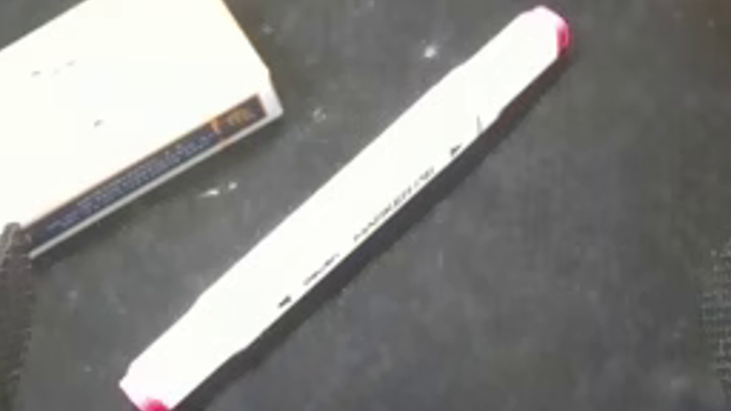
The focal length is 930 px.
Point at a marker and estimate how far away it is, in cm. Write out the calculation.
Position in the image: (346, 212)
Endpoints: (134, 403), (559, 17)
Size in pixels = √((559 − 134)² + (403 − 17)²) = 574 px
True size ≈ 15.0 cm
Distance = focal length × true size ÷ size in pixels = 930 × 15.0 ÷ 574 = 24.3 cm
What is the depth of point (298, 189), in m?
0.256
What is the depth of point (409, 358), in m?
0.229
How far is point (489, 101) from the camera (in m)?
0.242
